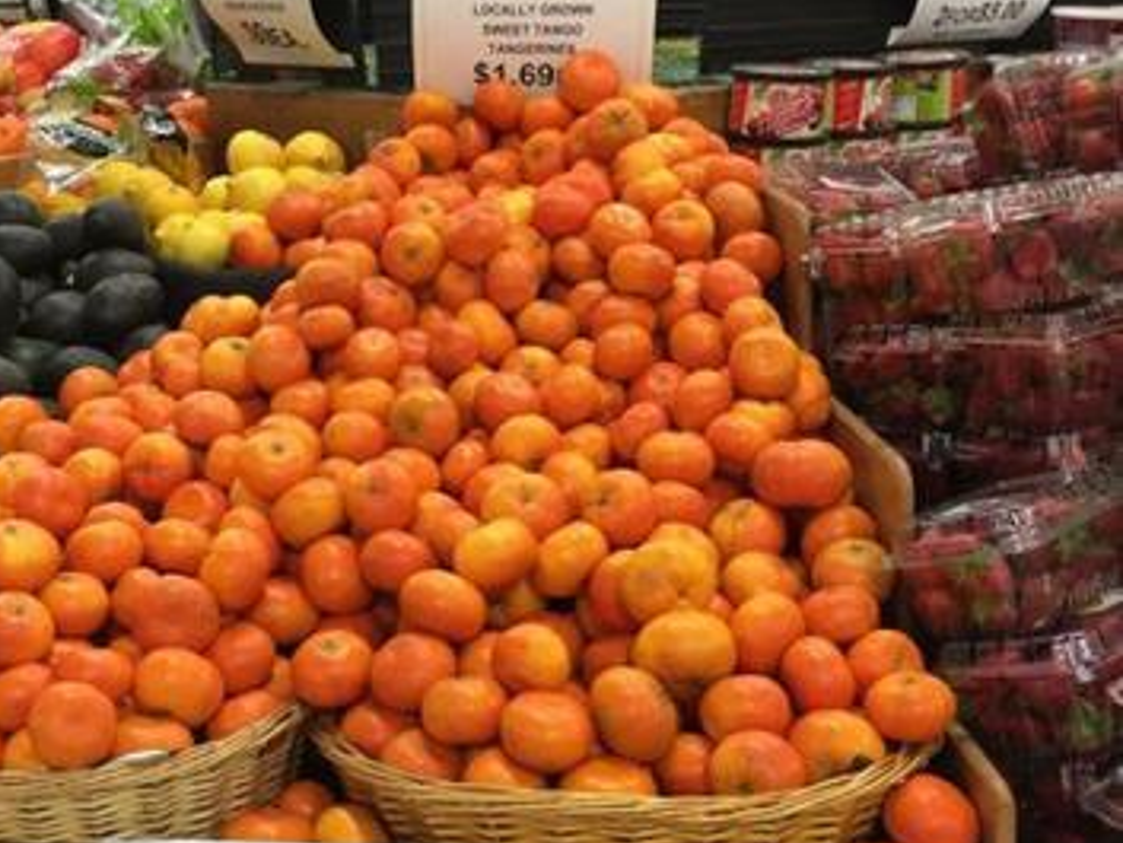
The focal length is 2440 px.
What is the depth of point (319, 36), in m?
2.704
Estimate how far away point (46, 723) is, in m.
1.712
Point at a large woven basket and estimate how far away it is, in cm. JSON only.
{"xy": [625, 819], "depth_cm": 165.1}
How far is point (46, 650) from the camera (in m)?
1.780
